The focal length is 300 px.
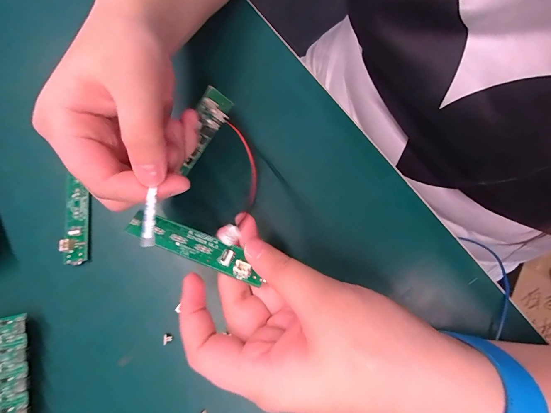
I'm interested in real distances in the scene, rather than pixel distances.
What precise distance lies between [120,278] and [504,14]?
0.900 feet

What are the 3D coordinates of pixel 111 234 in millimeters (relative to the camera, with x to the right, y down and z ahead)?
(-127, 22, 231)

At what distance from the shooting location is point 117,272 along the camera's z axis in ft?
0.713

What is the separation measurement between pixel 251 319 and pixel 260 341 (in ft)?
0.058

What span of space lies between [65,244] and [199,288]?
13.0cm

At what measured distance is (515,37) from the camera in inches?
5.71

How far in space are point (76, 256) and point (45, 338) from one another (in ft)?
0.192

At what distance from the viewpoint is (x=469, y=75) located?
162 mm

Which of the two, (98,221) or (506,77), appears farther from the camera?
(98,221)

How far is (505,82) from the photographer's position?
15.1cm

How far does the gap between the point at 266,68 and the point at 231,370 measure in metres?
0.249

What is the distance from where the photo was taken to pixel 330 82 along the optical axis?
1.184 ft

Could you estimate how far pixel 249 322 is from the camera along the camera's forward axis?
0.495 ft

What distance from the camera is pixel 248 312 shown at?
155mm

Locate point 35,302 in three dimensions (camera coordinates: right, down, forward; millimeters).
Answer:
(-175, 70, 217)

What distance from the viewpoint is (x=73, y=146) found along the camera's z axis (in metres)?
0.137

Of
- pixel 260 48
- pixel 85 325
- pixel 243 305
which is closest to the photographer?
pixel 243 305

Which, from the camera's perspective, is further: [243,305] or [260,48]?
[260,48]

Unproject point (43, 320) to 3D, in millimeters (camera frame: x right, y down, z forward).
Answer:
(-165, 81, 212)

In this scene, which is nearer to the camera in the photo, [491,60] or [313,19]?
[491,60]

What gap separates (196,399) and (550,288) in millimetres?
656

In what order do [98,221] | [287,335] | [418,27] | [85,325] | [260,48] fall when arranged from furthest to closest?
[260,48], [98,221], [85,325], [418,27], [287,335]

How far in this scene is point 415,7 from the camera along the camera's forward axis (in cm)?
17.3
